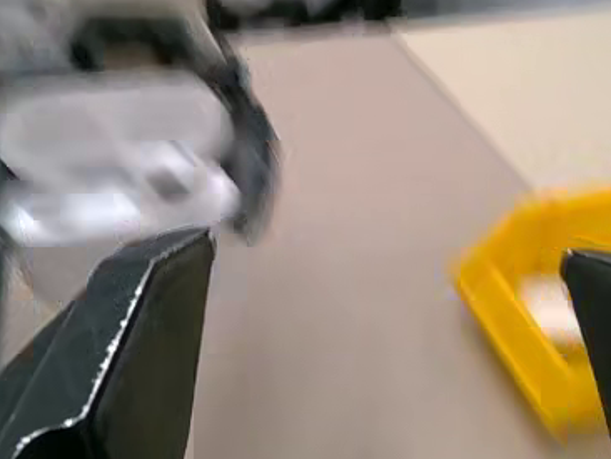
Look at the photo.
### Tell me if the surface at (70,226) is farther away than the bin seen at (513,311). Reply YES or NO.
NO.

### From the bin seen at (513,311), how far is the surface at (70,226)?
0.274 meters.

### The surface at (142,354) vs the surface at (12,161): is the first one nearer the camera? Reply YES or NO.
YES.

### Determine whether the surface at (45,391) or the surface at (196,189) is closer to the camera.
The surface at (45,391).

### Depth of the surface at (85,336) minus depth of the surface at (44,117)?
-0.088 meters.

